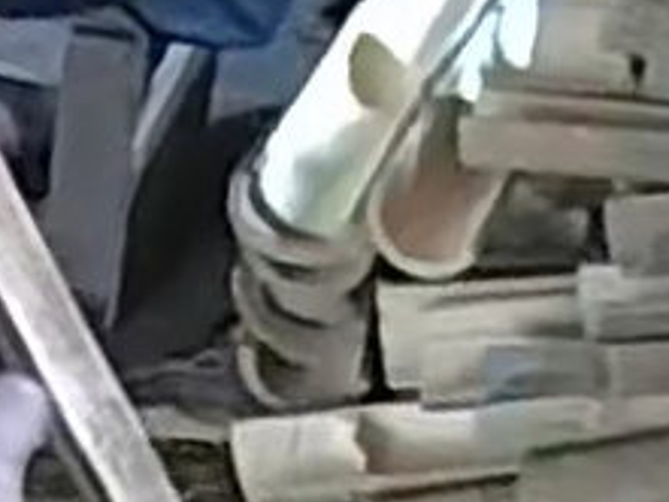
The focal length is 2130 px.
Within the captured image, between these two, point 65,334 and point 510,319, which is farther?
point 510,319

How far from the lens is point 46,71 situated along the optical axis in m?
1.495

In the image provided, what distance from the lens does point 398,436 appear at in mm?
1448

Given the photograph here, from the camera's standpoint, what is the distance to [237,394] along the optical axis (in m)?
1.548

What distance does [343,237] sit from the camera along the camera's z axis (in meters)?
1.422

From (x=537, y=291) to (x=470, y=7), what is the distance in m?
0.371

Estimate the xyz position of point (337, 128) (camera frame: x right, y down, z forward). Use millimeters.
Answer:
(2, -87, 1516)

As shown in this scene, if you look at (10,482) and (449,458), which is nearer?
(10,482)

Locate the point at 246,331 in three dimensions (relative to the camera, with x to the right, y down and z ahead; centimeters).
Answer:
(-6.1, 5.6, 149.3)

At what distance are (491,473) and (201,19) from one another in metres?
0.359

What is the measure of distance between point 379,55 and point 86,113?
233mm

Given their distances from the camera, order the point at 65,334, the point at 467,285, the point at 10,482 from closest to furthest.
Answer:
the point at 10,482, the point at 65,334, the point at 467,285

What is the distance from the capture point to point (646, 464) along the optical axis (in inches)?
54.27

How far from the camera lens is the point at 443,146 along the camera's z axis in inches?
56.85

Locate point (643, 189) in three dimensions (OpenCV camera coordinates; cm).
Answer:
(20.5, -4.1, 142.3)

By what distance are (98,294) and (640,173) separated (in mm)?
404

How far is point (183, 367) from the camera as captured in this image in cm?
153.1

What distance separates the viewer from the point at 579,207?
152.7 cm

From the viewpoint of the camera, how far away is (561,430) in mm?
1392

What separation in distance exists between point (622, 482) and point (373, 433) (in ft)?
0.658

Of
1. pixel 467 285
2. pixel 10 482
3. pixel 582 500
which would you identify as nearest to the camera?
pixel 10 482

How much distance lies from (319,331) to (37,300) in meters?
0.991

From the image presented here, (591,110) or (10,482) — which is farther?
(591,110)
